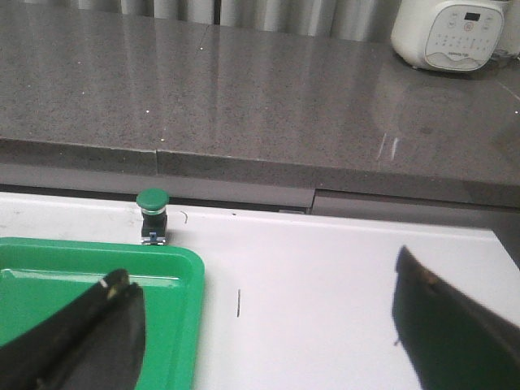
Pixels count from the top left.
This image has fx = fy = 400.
The distance from the camera to the green button is 48.4 centimeters.
The green button is roughly 3.7 centimeters across.
